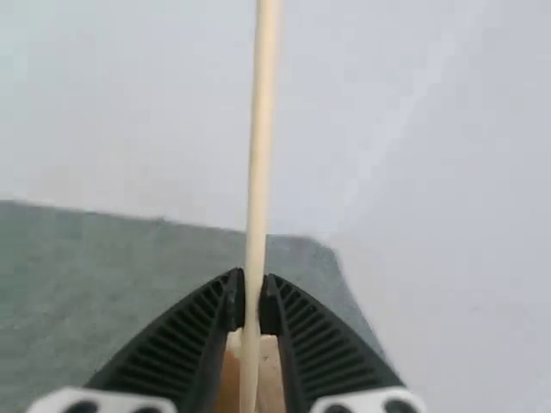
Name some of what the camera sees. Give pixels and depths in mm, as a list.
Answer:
- pale wall (413, 128): 578 mm

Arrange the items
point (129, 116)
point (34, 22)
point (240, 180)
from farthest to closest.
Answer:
point (240, 180) > point (129, 116) > point (34, 22)

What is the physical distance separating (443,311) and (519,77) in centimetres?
30.1

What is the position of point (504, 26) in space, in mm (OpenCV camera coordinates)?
(270, -221, 475)

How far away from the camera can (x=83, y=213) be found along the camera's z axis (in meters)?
0.54

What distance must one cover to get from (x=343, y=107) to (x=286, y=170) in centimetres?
12.9

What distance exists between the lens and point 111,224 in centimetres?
54.8

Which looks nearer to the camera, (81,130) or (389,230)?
(81,130)

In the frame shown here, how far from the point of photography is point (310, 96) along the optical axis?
0.54 m

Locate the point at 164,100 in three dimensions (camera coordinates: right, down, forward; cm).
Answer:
(-14.9, -13.3, 48.6)

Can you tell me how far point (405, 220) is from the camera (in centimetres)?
57.7

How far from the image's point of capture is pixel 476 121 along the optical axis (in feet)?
1.62

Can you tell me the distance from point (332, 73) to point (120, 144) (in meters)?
0.30

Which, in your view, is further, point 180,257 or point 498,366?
point 180,257

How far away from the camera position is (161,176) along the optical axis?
555 mm

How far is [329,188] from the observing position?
26.06 inches

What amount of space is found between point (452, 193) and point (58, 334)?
1.605 feet

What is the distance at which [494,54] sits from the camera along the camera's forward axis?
48.3cm
